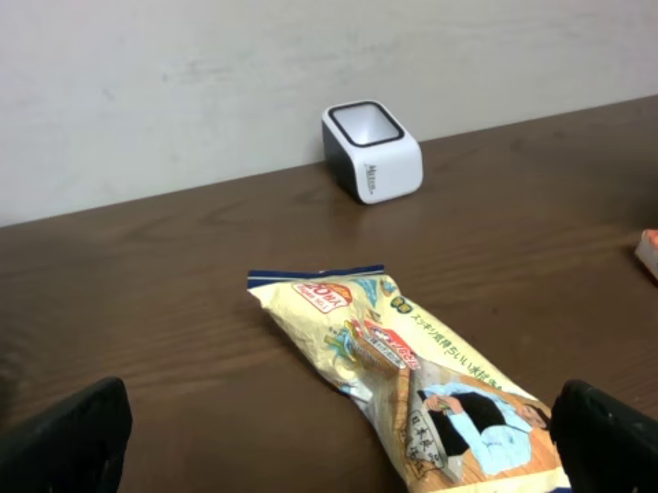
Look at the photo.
Along the viewing direction, how far away is the point at (x=276, y=99)?
57.3 cm

Along the viewing direction, how far away is the point at (x=613, y=215)?
46.8 cm

Along the viewing direction, how far away is the point at (x=107, y=128)?
52.3 cm

Along the viewing direction, how far away is the point at (x=3, y=370)?
33.4 cm

Along the viewing direction, how far away is the point at (x=178, y=277)?
42.2 cm

Along the viewing direction, how far away is the point at (x=280, y=111)?
58.3 cm

